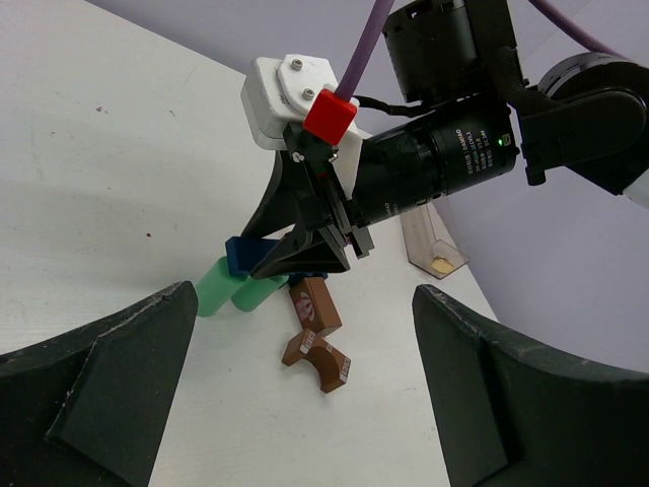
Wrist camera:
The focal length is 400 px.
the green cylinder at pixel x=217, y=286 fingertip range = 20 cm.
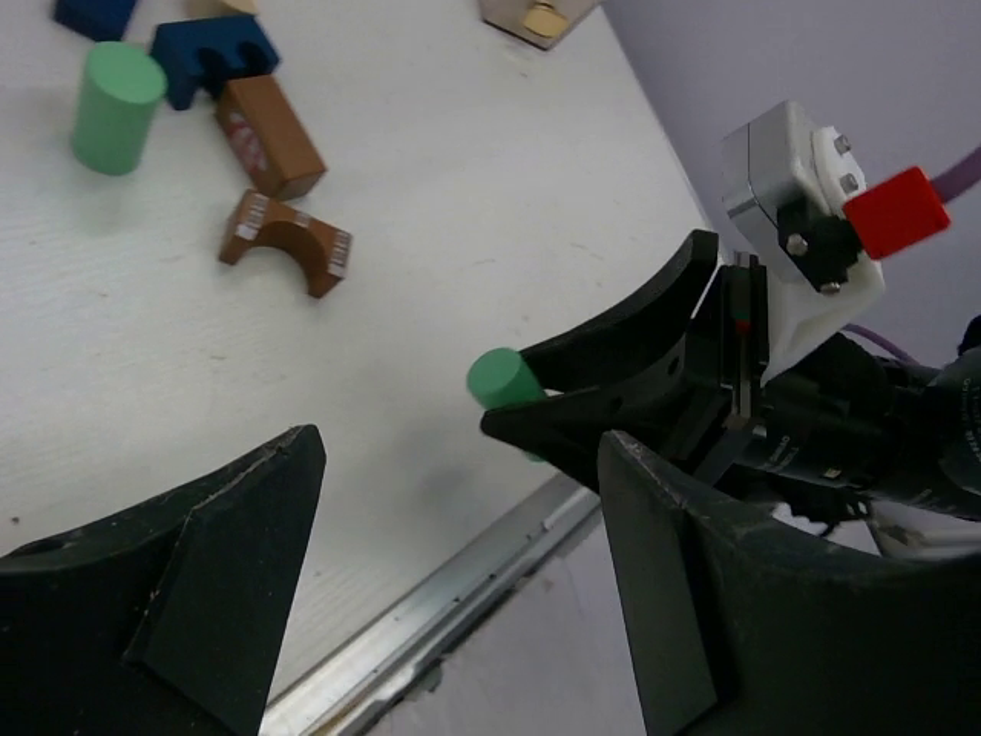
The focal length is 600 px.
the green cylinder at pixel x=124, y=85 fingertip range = 23 cm.
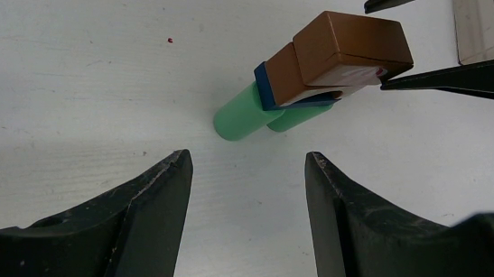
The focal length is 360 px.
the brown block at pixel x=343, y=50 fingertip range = 7 cm.
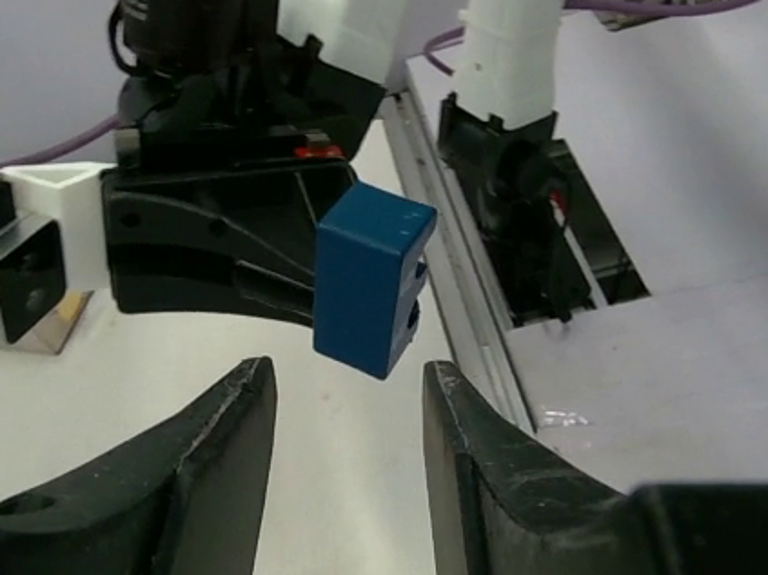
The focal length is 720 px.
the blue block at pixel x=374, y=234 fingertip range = 8 cm.
